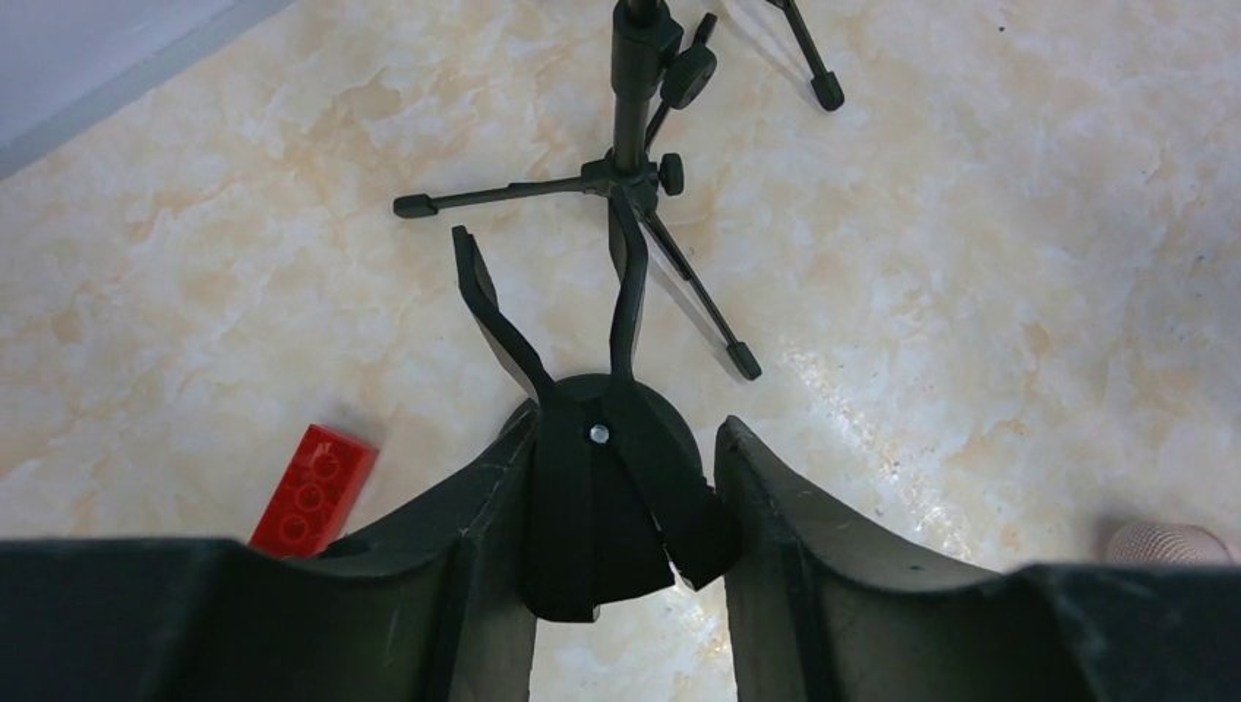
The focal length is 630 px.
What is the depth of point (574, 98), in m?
0.37
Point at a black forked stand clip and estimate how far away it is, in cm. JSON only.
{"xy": [631, 512], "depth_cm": 11.4}
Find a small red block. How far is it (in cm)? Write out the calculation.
Location: (299, 527)
Edge pixels: (279, 481), (346, 514)
Size in the image = sqrt((346 - 279)^2 + (514 - 481)^2) = 75 px
Actual size: about 3.5 cm
Depth = focal length * actual size / size in the image = 630 * 3.5 / 75 = 29.4 cm
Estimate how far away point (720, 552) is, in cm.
11.1
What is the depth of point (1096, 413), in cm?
35.4
